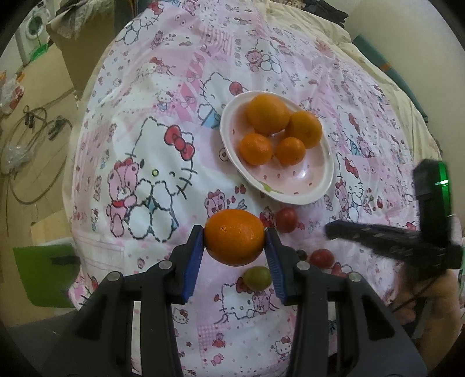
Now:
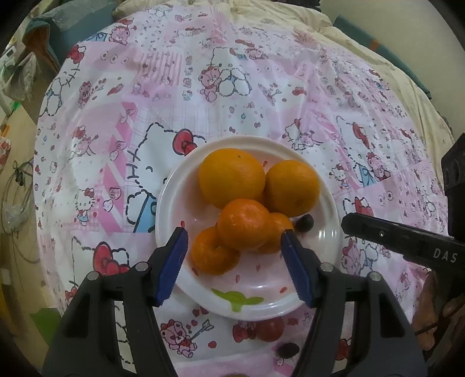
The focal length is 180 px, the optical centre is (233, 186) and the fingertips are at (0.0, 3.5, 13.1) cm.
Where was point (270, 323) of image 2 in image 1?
[287, 214]
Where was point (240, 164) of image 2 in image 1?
[276, 105]
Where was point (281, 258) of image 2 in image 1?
[293, 175]
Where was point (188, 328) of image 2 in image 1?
[227, 203]
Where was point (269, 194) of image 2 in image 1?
[291, 127]
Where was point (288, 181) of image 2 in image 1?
[304, 121]
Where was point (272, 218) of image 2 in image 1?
[293, 139]
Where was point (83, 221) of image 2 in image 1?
[161, 108]
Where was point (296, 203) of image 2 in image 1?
[307, 134]
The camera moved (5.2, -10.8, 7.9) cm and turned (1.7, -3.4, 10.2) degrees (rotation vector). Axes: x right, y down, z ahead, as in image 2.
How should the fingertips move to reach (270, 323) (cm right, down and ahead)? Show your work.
Match in image 1: (287, 214)
Lens distortion: too large to triangulate
Depth ≈ 13.2 cm
Right of the camera ≈ 3.6 cm
Down from the camera ≈ 13.3 cm
From the fingertips = (right, down, depth) - fingertips = (3.6, 13.3, 13.2) - (0.0, 3.5, 13.1) = (3.6, 9.8, 0.1) cm
Is that point where the fingertips would close? no
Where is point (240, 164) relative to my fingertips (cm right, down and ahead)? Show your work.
Match in image 1: (276, 105)
Lens distortion: too large to triangulate
Depth ≈ 16.0 cm
Right of the camera = (x - centre x) * depth / focal length = (240 - 233) * 16.0 / 180 = 0.6 cm
Down from the camera = (y - centre y) * depth / focal length = (164 - 186) * 16.0 / 180 = -2.0 cm
From the fingertips = (right, down, depth) - fingertips = (0.6, -2.0, 16.0) - (0.0, 3.5, 13.1) = (0.6, -5.5, 2.9) cm
Is that point where the fingertips would close? no
